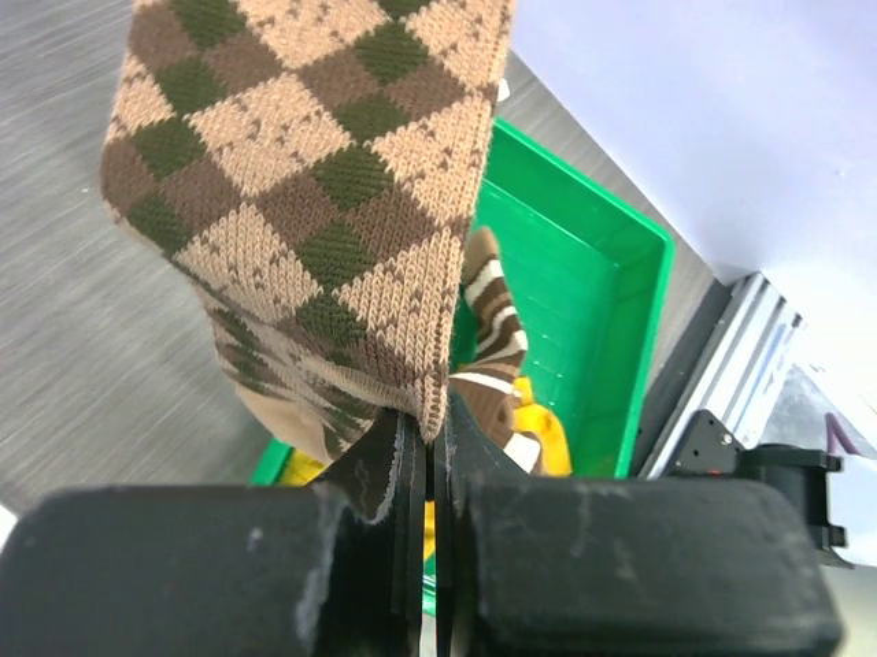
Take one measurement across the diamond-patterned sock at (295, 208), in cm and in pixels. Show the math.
Physical span ≈ 7.4 cm
Opposite edges: (102, 176), (465, 238)
Apparent span = √((465 − 102)² + (238 − 176)²) = 368 px
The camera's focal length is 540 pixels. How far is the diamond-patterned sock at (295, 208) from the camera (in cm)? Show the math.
Depth = focal length × physical span / apparent span = 540 × 7.4 / 368 = 10.9 cm
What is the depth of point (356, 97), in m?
0.106
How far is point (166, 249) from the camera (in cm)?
10.8
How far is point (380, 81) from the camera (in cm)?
10.6
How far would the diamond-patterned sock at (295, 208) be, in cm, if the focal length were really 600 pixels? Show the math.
Depth = focal length × physical span / apparent span = 600 × 7.4 / 368 = 12.1 cm
